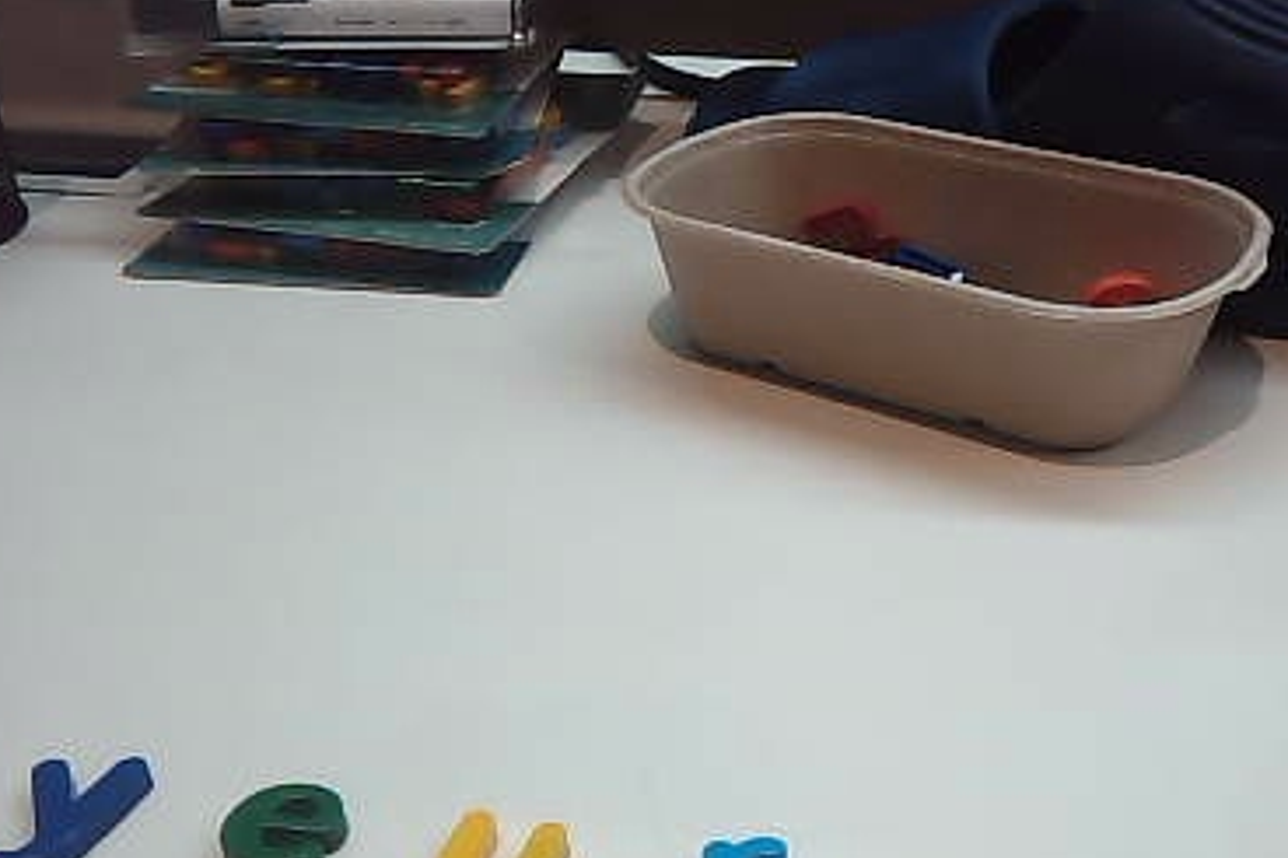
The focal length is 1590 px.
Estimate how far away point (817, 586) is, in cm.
39.1
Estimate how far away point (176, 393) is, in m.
0.472
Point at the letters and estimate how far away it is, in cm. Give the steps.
Position in the image: (285, 838)
Edge pixels: (222, 833), (348, 833)
Size in the image = 348 - 222 = 126 px
Physical size ≈ 2.4 cm
Distance from the camera = focal length * physical size / size in the image = 1590 * 2.4 / 126 = 30.3 cm
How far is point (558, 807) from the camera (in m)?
0.323
